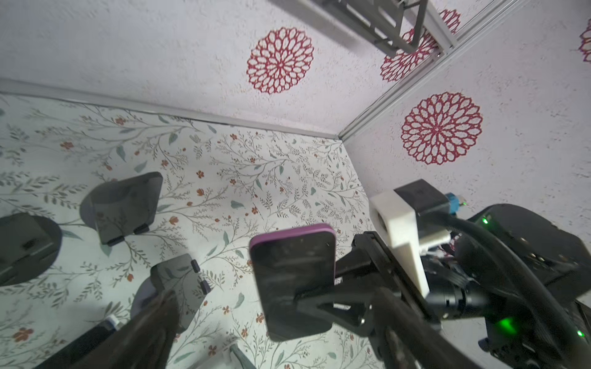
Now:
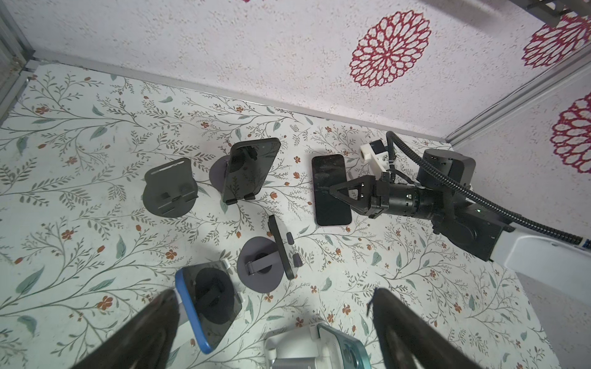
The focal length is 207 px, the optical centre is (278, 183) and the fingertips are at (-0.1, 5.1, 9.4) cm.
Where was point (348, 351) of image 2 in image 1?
out of view
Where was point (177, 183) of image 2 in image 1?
[19, 241]
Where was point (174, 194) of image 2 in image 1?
[15, 255]
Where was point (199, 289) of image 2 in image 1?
out of view
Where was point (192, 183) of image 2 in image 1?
[45, 234]
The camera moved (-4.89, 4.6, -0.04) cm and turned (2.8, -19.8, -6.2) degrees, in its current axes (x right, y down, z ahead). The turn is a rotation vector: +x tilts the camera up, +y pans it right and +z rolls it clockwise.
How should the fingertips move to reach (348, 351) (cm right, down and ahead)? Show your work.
Same point in image 1: out of view, so can't triangulate
Depth ≈ 21.6 cm
Right of the camera ≈ 7.4 cm
Down from the camera ≈ 16.6 cm
Offset = (right, down, depth) - fingertips = (7.4, 16.6, 21.6) - (-0.1, 5.1, 9.4) = (7.5, 11.5, 12.2) cm
Between the fingers? no
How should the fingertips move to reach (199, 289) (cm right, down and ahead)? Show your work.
Same point in image 1: out of view, so can't triangulate
Depth ≈ 19.8 cm
Right of the camera ≈ -7.5 cm
Down from the camera ≈ 9.5 cm
Offset = (right, down, depth) - fingertips = (-7.5, 9.5, 19.8) - (-0.1, 5.1, 9.4) = (-7.4, 4.4, 10.4) cm
Between the fingers? no
